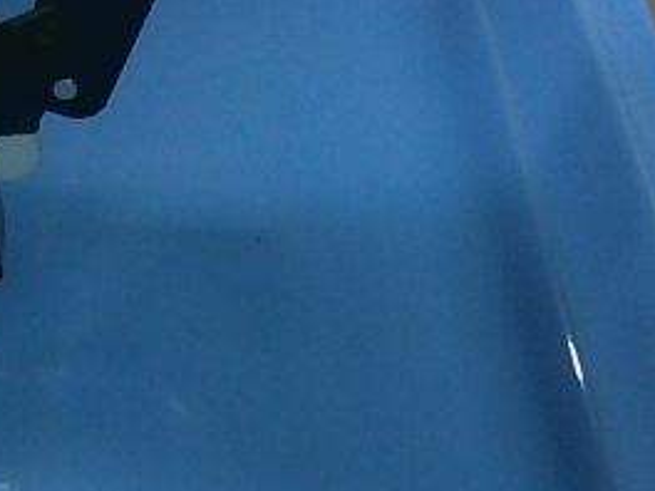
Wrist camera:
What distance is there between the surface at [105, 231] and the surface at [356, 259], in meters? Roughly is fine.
0.06m

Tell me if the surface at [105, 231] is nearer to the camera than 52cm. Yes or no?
yes

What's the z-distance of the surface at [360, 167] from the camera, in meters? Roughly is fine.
0.27m

